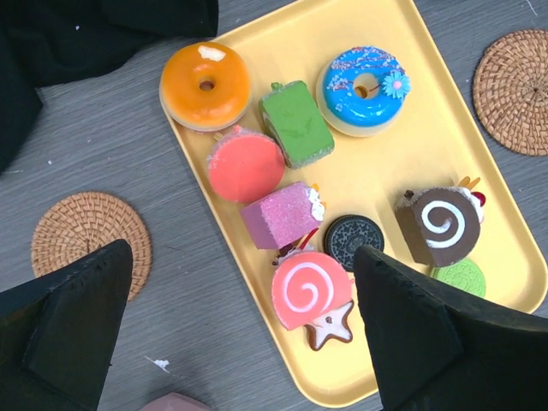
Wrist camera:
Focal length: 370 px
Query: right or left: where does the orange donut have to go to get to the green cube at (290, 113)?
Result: right
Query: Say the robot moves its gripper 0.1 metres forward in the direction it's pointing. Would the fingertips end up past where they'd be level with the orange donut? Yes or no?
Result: no
